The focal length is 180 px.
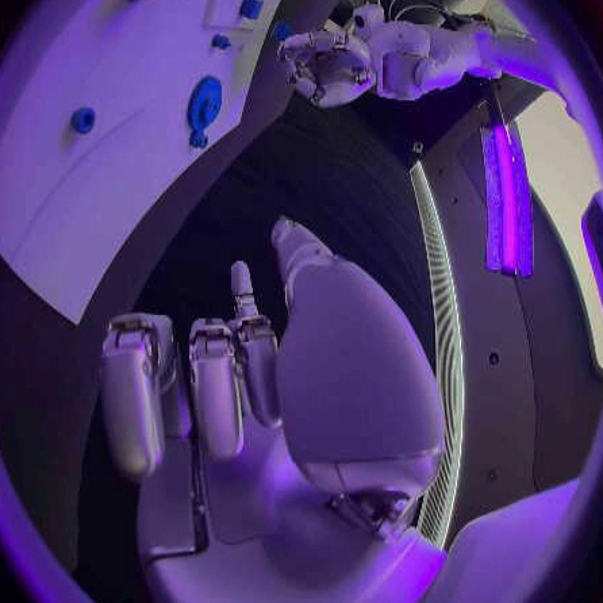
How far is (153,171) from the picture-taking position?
14.6cm

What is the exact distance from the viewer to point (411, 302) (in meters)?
1.13

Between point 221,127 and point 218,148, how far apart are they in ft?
0.16

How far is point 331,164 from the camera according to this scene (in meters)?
1.13

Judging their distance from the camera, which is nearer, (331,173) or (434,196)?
(331,173)

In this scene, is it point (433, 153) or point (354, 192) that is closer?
point (354, 192)

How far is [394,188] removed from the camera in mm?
1549

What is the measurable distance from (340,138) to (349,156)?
0.19m

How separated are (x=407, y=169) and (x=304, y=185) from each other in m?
2.11

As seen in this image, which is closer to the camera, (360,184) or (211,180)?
(211,180)

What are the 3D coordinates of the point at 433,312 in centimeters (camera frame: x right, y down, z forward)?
(105.8, 7.3, 125.0)

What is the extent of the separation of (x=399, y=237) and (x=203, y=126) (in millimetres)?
1449

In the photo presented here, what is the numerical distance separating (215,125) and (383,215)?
4.313 ft

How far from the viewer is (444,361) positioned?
41.15 inches

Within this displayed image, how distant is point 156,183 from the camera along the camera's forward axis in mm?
163

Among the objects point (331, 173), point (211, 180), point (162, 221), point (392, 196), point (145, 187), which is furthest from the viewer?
point (392, 196)

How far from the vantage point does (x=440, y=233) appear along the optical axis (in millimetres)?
1395

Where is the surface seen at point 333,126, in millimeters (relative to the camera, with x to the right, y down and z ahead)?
(308, -1285, 1373)

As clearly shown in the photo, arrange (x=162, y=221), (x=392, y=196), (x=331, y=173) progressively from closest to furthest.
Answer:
1. (x=162, y=221)
2. (x=331, y=173)
3. (x=392, y=196)

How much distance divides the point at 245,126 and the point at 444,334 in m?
1.51

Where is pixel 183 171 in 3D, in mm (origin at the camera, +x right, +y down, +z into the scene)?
(-176, -158, 211)

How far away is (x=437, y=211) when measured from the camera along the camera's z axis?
1.48 m

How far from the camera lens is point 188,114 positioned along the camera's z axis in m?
0.15
